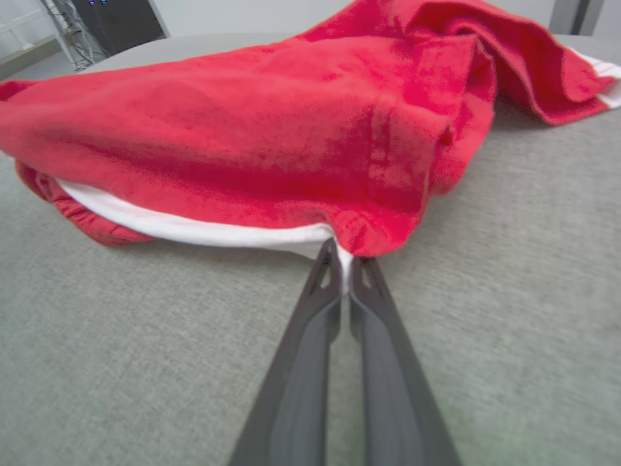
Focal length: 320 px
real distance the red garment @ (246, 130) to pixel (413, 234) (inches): 2.8
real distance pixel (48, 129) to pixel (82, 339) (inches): 3.3
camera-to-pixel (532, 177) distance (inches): 4.9
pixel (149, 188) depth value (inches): 5.3
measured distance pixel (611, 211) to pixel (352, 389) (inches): 4.5
